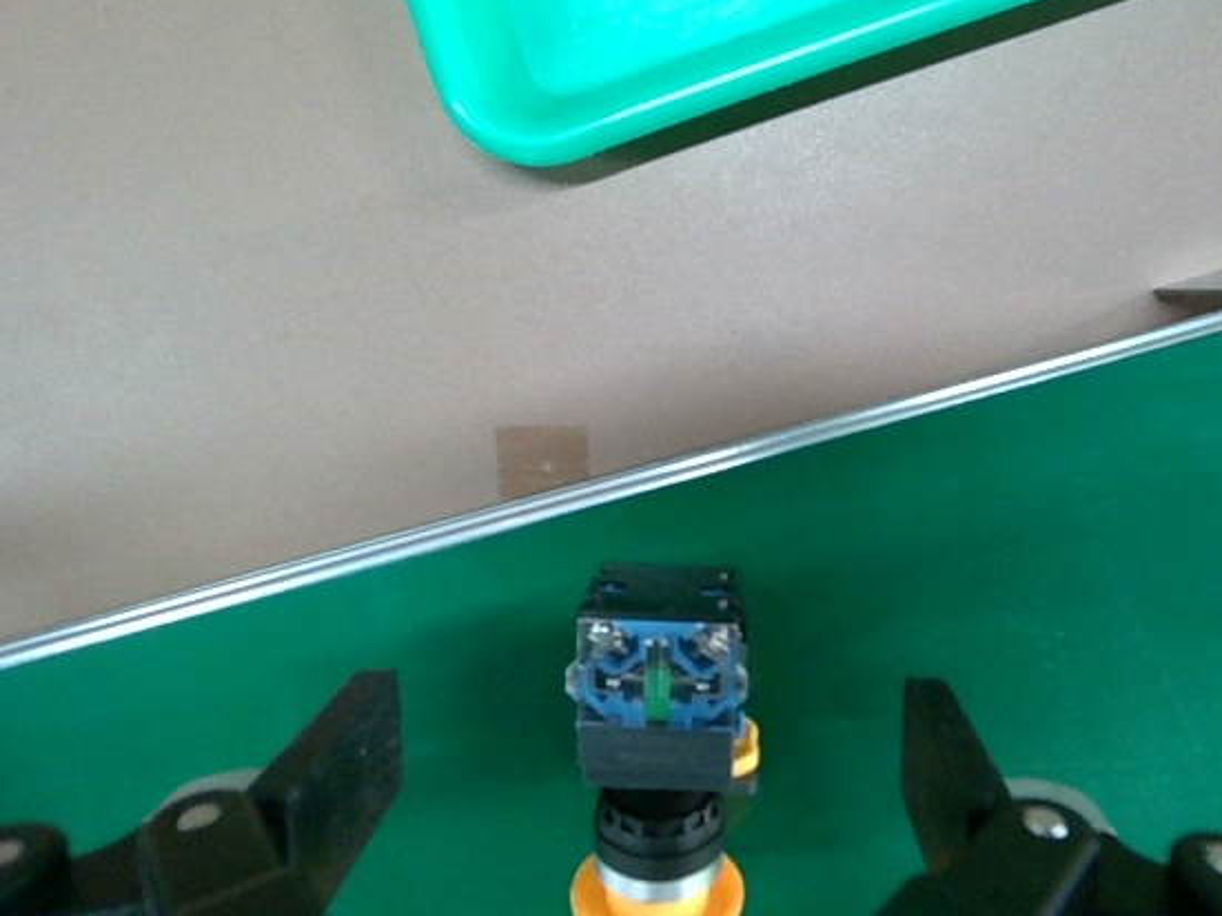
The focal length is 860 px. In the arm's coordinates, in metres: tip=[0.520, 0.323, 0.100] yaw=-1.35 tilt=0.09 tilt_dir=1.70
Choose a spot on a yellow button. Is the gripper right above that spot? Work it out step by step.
Yellow button: at (662, 728)
Spot straight below the gripper: (658, 699)
Error right in the image ≈ 0.003 m
Error up in the image ≈ 0.002 m
Image right, in the arm's axes = (cos(yaw), sin(yaw)) = (cos(-1.35), sin(-1.35)) = (0.219, -0.976)
Image up, in the arm's axes = (-sin(yaw), cos(yaw)) = (0.976, 0.219)
Move = error right × image right + error up × image up = 0.003 × (0.219, -0.976) + 0.002 × (0.976, 0.219) = (0.003, -0.002) m
Target = tip + move = (0.520, 0.323) + (0.003, -0.002) = (0.523, 0.321) m
Distance to move = √(0.003² + (-0.002)²) = 0.004 m
Lined up (within 0.02 m)? 0.004 < 0.02, so yes
